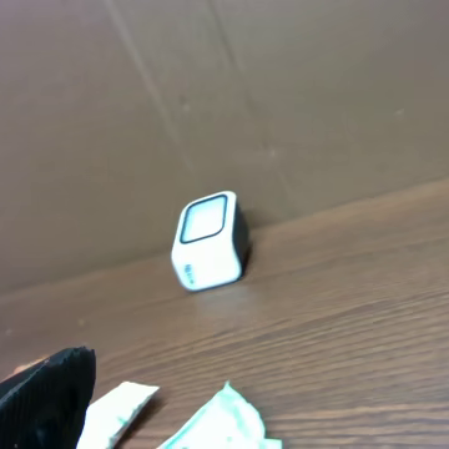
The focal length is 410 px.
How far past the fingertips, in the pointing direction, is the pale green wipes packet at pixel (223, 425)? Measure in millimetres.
To be level with the pale green wipes packet at pixel (223, 425), the gripper must still advance 136 mm.
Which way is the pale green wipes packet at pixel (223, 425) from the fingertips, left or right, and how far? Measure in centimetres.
The lateral offset of the pale green wipes packet at pixel (223, 425) from the gripper fingertips is 4.6 cm to the left.
